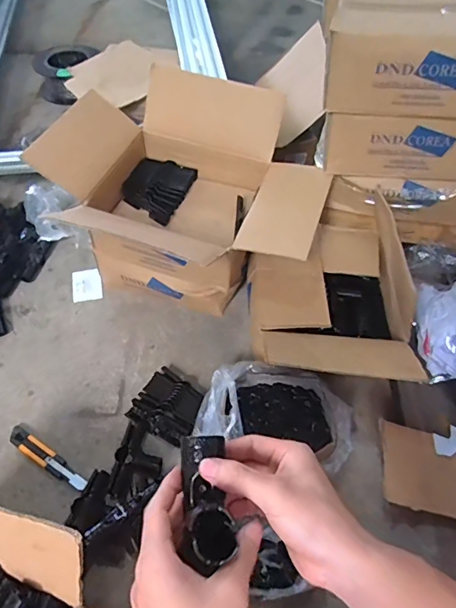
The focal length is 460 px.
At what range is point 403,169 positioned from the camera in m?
0.890

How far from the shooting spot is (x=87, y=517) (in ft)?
2.490

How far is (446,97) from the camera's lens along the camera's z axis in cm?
75.0

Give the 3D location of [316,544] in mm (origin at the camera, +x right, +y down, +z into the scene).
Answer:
(65, 175, 336)

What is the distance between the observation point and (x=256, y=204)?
88.6 cm

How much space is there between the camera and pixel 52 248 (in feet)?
3.793

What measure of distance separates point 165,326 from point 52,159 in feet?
1.335

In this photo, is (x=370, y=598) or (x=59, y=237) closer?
(x=370, y=598)

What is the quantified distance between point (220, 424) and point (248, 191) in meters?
0.510

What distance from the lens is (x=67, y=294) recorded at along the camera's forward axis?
1080 mm

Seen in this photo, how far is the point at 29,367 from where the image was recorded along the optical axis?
37.87 inches

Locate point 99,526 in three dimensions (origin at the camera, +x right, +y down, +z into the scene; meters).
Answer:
(-0.197, 0.341, 0.706)

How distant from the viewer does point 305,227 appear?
81.6 cm

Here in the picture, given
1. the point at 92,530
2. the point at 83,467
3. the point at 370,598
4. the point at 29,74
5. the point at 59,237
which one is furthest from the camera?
the point at 29,74

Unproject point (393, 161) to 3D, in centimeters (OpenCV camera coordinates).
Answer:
(31.6, -27.2, 87.8)

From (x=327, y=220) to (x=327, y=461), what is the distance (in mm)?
518

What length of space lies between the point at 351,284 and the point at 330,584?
702 millimetres

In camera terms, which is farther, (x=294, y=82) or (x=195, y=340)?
(x=294, y=82)

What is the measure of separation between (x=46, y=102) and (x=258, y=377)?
1.217m

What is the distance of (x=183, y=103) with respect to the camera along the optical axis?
98.0 cm

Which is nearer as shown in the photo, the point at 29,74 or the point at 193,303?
the point at 193,303

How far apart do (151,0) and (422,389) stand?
6.419ft

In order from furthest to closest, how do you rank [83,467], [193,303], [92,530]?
[193,303] → [83,467] → [92,530]
